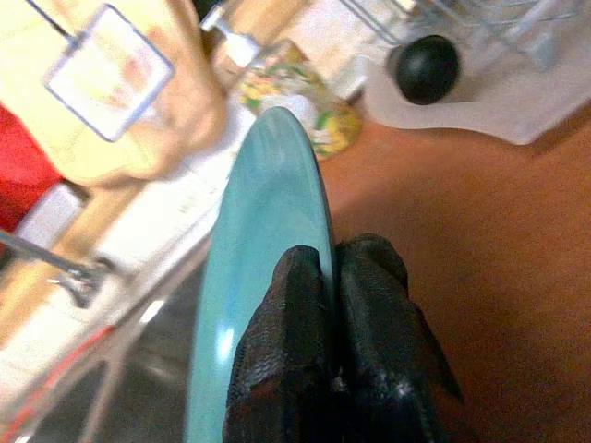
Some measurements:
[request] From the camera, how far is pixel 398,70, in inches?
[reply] That's 10.7in.
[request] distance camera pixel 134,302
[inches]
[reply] Approximately 24.5in.
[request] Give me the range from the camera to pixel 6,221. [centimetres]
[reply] It's about 62.0cm away.
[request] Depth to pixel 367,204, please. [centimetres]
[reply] Somewhere near 30.5cm.
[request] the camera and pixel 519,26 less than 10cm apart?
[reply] No
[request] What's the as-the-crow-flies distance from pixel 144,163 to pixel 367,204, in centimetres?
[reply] Around 35.5cm.
